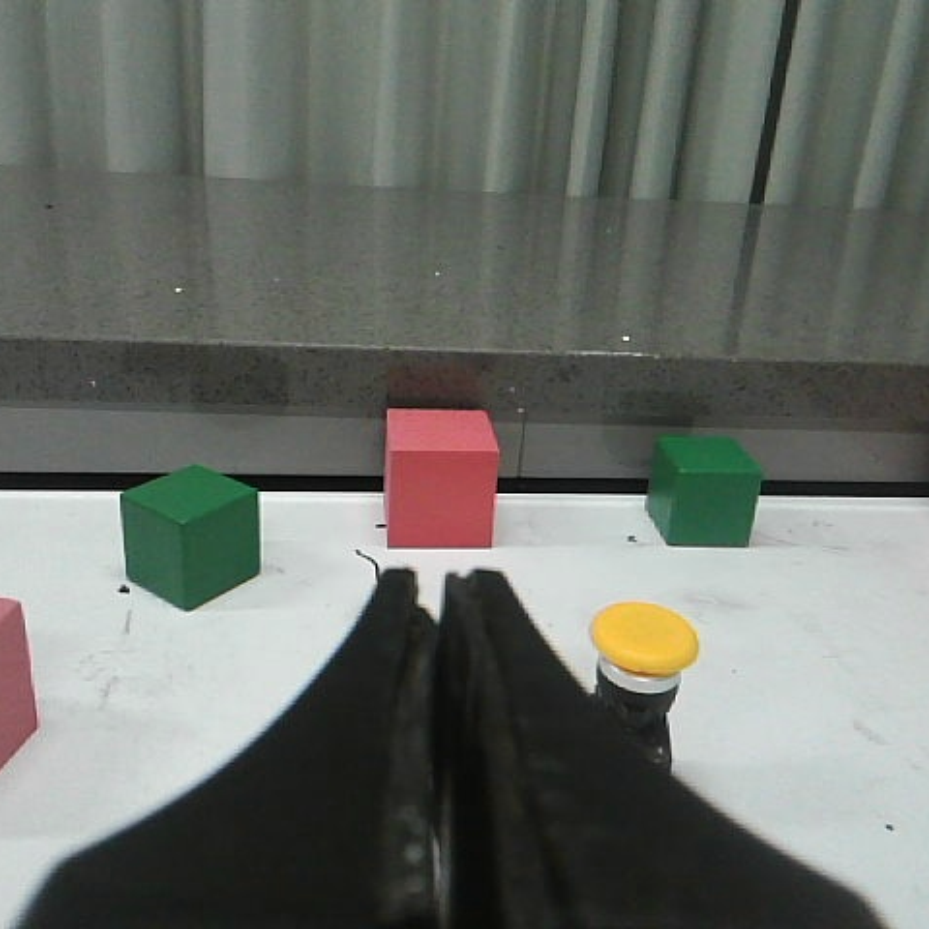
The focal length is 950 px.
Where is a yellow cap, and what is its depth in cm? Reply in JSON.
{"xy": [637, 637], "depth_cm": 32.6}
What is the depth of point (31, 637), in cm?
43.0
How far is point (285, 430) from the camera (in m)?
0.570
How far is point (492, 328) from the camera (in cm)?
59.7
